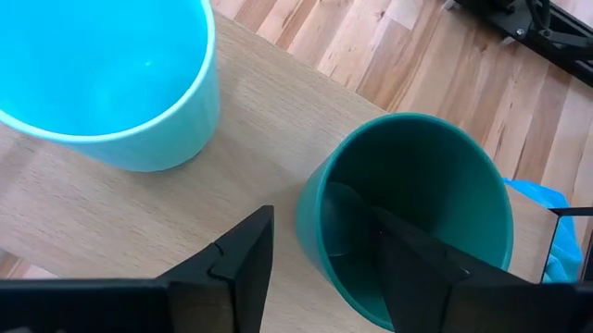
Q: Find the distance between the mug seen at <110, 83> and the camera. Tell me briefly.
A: The camera is separated from the mug seen at <110, 83> by 19 cm.
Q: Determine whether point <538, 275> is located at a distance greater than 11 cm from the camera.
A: yep
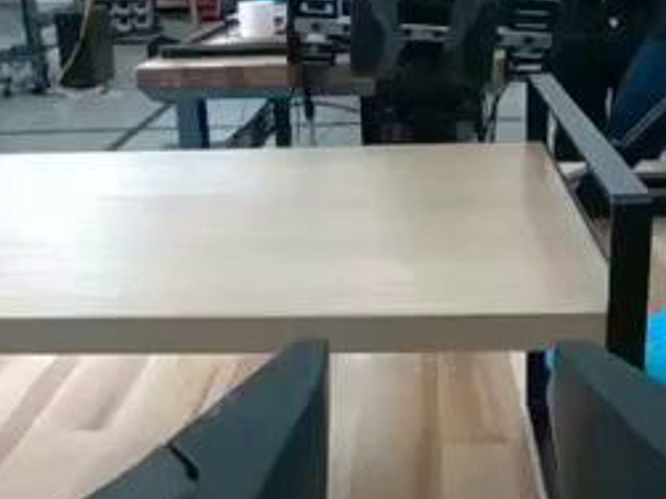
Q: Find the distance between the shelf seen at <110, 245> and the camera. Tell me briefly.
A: The camera is separated from the shelf seen at <110, 245> by 30 cm.
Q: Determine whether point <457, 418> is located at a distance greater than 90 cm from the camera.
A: nope
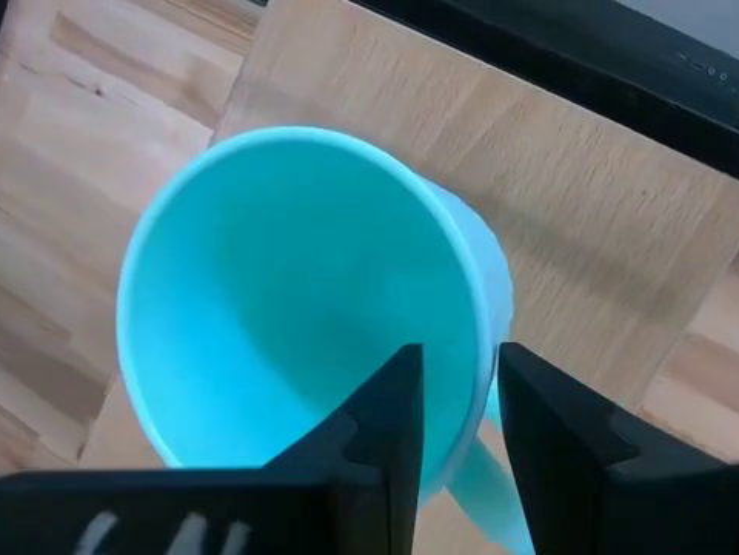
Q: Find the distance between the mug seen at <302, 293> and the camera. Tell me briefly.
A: The camera is separated from the mug seen at <302, 293> by 15 cm.
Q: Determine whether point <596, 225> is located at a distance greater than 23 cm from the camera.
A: nope
